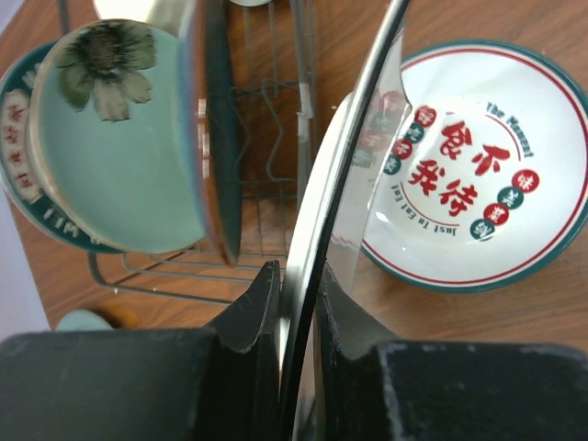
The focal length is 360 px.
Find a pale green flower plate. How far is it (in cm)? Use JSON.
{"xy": [105, 153], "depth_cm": 28.8}
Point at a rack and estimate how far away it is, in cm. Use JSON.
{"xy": [266, 96], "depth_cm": 38.3}
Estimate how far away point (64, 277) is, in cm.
61.1
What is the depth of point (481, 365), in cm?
3.2
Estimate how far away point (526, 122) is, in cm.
27.2
